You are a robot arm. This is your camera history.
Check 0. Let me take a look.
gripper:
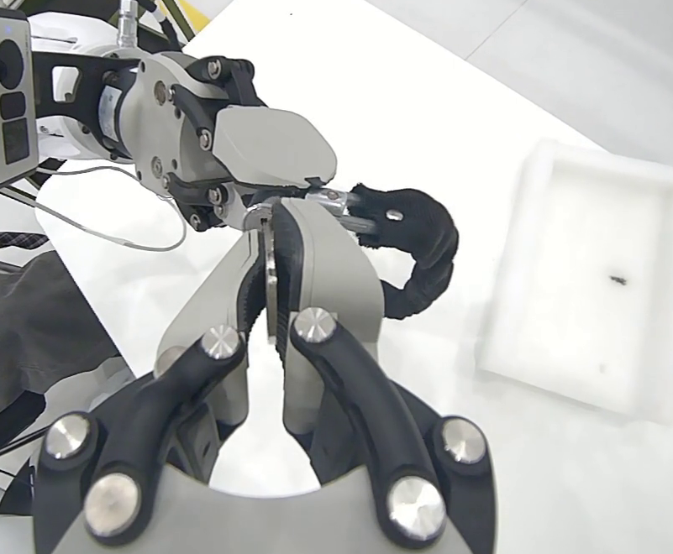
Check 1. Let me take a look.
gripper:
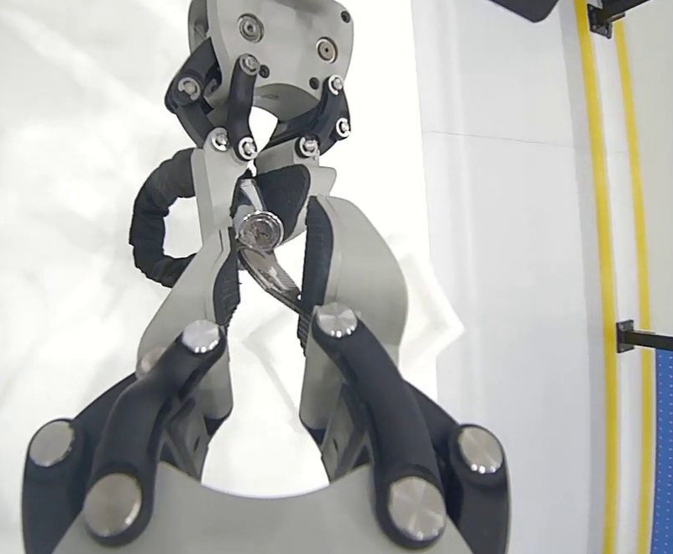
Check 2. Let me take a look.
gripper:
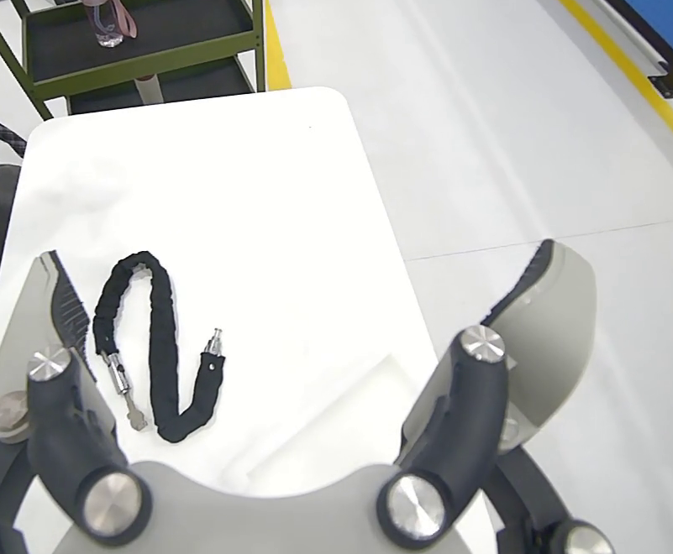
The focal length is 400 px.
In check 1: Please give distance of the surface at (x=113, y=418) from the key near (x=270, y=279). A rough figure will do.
10cm
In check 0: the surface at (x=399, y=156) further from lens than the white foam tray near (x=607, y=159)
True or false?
true
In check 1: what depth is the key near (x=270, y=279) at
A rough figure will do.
16cm
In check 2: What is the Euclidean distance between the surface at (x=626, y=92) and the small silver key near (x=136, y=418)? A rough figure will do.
223cm
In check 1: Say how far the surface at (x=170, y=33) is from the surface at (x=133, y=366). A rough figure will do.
39cm
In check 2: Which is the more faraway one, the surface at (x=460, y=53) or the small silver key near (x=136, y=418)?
the surface at (x=460, y=53)
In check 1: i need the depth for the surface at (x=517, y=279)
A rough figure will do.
167cm
